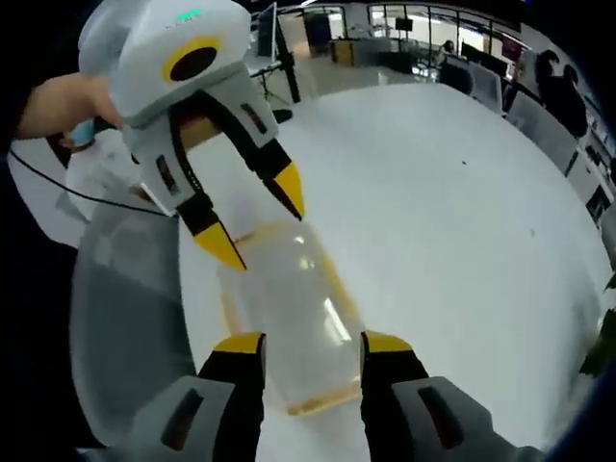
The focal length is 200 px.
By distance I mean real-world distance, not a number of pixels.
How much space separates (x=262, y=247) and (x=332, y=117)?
0.404 meters

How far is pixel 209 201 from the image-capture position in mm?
117

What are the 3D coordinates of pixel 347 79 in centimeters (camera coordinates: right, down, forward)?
(61.6, -268.0, 265.7)

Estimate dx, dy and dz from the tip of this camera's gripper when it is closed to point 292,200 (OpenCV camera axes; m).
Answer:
(-0.026, -0.083, 0.026)

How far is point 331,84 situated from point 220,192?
3.256 metres

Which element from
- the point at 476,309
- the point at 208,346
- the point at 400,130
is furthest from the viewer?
the point at 400,130

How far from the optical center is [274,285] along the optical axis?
26.0cm

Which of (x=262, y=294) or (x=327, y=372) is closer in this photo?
(x=327, y=372)

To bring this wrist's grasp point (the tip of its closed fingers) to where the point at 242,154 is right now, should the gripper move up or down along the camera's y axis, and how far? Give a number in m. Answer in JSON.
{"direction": "up", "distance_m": 0.116}

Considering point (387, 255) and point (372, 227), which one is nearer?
point (387, 255)

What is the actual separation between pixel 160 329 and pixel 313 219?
29.4 cm

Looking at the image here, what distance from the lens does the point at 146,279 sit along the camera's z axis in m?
0.248

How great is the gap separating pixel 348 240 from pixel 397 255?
0.070 m

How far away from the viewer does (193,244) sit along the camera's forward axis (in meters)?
0.321

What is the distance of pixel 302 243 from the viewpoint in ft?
0.940

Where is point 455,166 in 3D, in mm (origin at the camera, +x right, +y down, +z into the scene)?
(296, -144, 324)

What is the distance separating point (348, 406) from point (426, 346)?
0.369ft

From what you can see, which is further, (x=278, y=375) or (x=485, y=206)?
(x=485, y=206)

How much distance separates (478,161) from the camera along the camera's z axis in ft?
1.072

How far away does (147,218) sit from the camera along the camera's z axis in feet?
1.037

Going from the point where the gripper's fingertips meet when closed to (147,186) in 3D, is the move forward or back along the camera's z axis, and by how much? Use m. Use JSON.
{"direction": "back", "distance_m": 0.038}

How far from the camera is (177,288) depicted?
302 millimetres

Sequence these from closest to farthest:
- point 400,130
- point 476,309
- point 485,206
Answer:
1. point 476,309
2. point 485,206
3. point 400,130

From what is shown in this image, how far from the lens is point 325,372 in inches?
7.61

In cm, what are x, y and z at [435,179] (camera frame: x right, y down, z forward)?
(22.6, -10.6, 31.3)

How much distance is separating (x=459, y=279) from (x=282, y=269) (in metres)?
0.244

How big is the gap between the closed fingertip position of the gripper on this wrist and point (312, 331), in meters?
0.109
